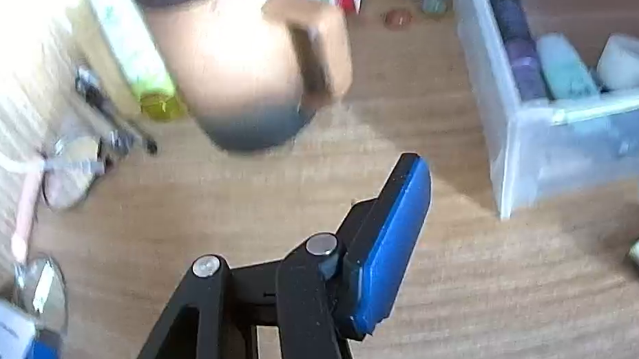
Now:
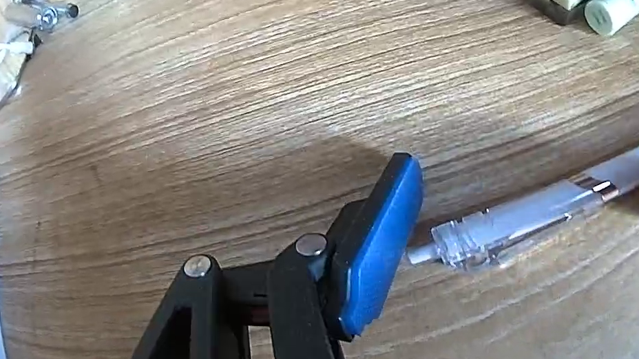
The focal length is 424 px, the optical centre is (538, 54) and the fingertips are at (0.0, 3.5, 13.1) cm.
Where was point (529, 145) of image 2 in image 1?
out of view
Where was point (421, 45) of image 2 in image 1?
[535, 304]
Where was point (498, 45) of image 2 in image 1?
[601, 309]
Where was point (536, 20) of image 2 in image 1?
[635, 284]
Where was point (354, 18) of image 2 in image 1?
[472, 266]
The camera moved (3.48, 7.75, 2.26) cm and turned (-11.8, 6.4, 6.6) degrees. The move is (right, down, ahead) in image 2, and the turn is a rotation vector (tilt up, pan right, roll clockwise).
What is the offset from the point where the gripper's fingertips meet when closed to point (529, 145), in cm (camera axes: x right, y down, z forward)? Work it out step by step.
Match in image 1: out of view, so can't triangulate
Depth ≈ 13.6 cm
Right of the camera = (x − centre x) × depth / focal length = (529 − 538) × 13.6 / 424 = -0.3 cm
Down from the camera = (y − centre y) × depth / focal length = (145 − 54) × 13.6 / 424 = 2.9 cm
Offset = (right, down, depth) − fingertips = (-0.3, 2.9, 13.6) − (0.0, 3.5, 13.1) = (-0.3, -0.6, 0.5) cm
Would the fingertips close on that exact spot? maybe
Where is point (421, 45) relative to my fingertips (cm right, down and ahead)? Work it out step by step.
Match in image 1: (535, 304)
Lens distortion: too large to triangulate
Depth ≈ 15.6 cm
Right of the camera = (x − centre x) × depth / focal length = (421 − 538) × 15.6 / 424 = -4.3 cm
Down from the camera = (y − centre y) × depth / focal length = (45 − 54) × 15.6 / 424 = -0.3 cm
Offset = (right, down, depth) − fingertips = (-4.3, -0.3, 15.6) − (0.0, 3.5, 13.1) = (-4.3, -3.8, 2.5) cm
Would the fingertips close on that exact spot? no
